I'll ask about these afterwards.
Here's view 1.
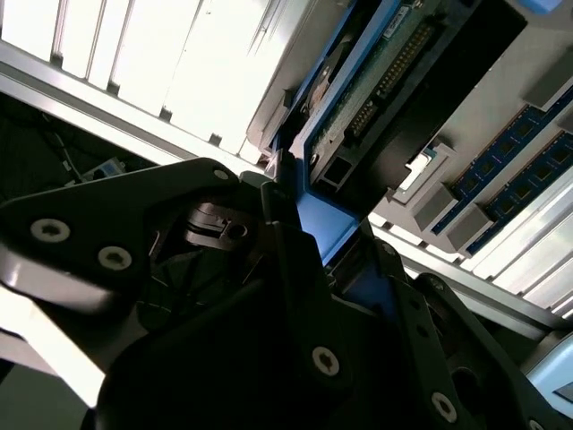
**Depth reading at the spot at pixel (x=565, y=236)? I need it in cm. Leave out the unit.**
30.3

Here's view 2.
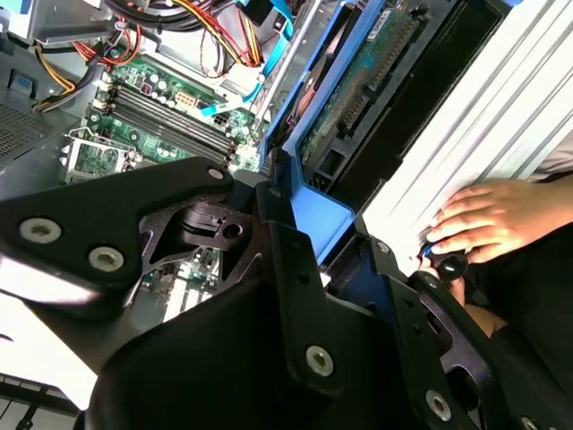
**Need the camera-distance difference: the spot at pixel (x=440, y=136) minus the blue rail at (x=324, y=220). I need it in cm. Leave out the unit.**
29.8

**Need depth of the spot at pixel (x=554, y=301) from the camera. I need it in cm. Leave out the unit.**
49.0

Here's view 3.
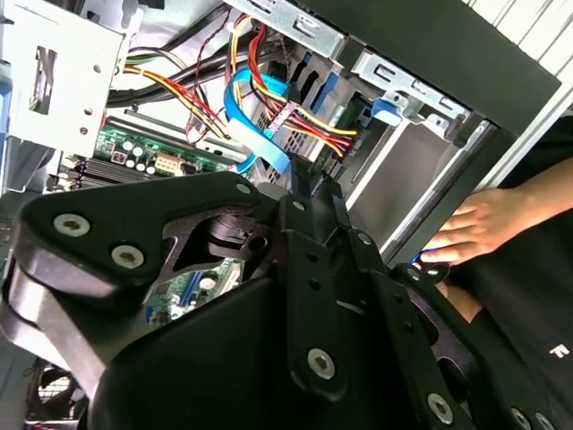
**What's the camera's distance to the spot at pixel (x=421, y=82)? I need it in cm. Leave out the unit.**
18.2

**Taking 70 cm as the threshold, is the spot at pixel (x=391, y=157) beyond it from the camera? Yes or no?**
no

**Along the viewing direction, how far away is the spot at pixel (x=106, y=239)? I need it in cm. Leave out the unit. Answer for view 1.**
6.9

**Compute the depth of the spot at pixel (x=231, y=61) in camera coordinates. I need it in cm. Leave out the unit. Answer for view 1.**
24.0

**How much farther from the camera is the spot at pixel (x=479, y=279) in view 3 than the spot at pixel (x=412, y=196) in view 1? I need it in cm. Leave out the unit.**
33.8

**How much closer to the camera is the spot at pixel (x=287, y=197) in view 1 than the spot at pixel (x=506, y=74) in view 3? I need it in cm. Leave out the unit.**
6.9

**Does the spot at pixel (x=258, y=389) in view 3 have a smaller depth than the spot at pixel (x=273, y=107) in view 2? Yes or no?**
yes

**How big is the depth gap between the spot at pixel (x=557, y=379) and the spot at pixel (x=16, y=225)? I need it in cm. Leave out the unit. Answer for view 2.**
41.3

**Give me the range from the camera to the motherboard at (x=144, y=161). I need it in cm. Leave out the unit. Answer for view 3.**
32.5

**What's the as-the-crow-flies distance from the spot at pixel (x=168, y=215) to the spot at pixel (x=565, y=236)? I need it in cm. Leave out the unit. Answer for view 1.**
34.6

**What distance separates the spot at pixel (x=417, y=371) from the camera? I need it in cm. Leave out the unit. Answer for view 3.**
7.3

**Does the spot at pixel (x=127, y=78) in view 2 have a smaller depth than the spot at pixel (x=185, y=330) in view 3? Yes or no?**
no

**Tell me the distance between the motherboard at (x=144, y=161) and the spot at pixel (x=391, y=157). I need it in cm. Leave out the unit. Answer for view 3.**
22.2

